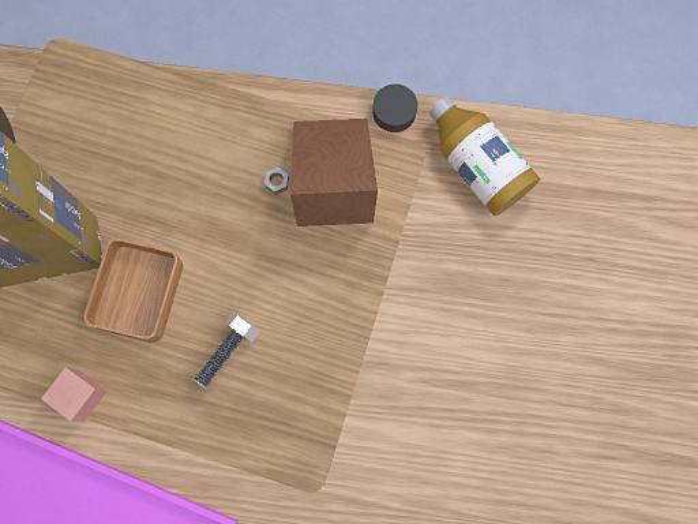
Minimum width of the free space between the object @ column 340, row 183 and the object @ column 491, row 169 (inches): 2.8 in
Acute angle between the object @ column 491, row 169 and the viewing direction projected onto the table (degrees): 38 degrees
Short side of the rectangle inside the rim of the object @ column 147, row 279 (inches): 3.0 in
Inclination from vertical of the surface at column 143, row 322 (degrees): 90 degrees
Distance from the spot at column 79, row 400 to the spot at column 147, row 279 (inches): 5.9 in
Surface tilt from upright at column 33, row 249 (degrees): 0 degrees
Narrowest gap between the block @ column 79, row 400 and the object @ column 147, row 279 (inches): 1.9 in
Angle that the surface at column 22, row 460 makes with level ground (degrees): 0 degrees
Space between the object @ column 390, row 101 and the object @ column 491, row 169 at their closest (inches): 0.6 in
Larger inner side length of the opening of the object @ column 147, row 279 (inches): 3.7 in
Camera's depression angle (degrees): 76 degrees
